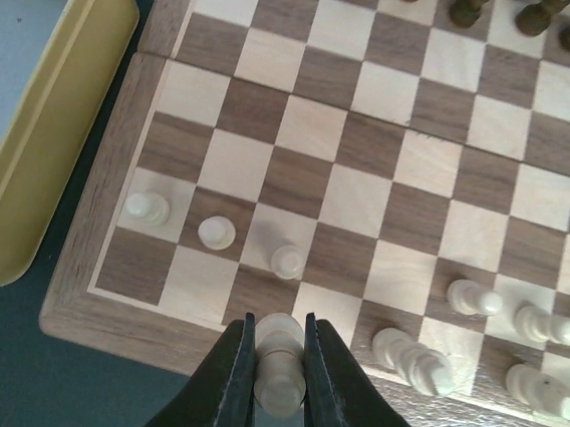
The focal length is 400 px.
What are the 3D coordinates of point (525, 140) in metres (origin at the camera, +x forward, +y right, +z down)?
(0.201, 0.123, -0.037)

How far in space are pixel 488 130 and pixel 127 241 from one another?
18.7cm

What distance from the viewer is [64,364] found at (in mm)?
200

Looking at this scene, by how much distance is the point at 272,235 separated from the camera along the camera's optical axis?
7.44 inches

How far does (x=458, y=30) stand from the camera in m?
0.207

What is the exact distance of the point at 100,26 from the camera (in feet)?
0.616

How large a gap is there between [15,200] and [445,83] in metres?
0.215

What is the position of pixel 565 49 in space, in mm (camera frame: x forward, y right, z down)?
(209, 150, -88)

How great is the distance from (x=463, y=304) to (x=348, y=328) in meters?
0.053

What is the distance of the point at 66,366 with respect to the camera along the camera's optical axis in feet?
0.657

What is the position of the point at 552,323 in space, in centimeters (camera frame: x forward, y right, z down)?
(17.1, 11.6, 4.7)

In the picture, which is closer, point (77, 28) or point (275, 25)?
point (77, 28)

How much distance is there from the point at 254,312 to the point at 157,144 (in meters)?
0.093

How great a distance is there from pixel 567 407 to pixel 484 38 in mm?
176

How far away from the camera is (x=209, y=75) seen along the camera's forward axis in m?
0.196

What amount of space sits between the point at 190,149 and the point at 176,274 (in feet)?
0.198

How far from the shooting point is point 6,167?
162 millimetres

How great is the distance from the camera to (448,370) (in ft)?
0.441

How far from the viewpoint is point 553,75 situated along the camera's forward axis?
0.678 ft

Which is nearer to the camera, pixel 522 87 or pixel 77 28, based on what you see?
pixel 77 28
